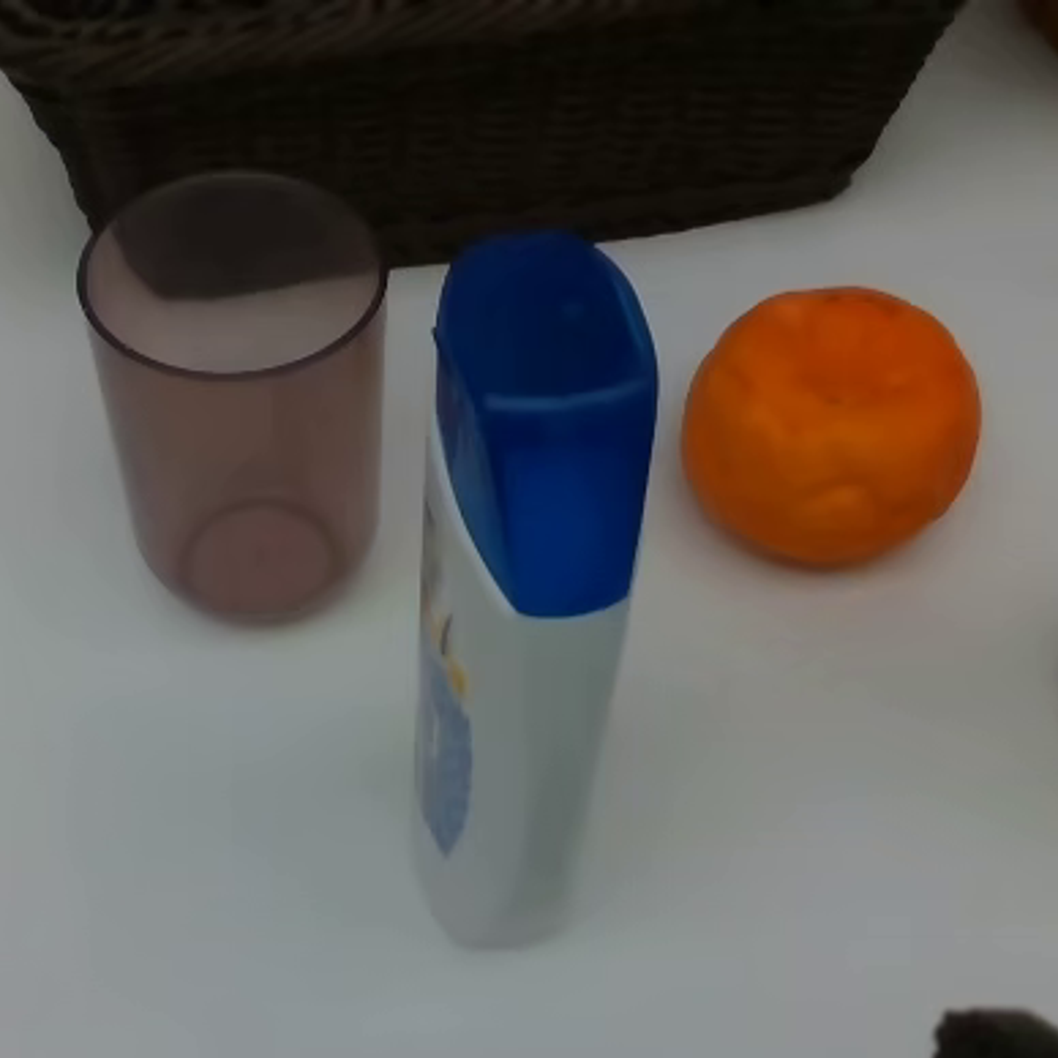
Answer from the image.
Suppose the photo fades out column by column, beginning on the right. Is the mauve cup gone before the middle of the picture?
No.
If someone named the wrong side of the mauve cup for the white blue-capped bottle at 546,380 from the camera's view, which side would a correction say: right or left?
Right.
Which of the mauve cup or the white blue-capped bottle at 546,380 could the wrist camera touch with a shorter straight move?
The white blue-capped bottle.
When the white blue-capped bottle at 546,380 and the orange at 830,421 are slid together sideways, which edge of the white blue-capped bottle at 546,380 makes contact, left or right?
Right.
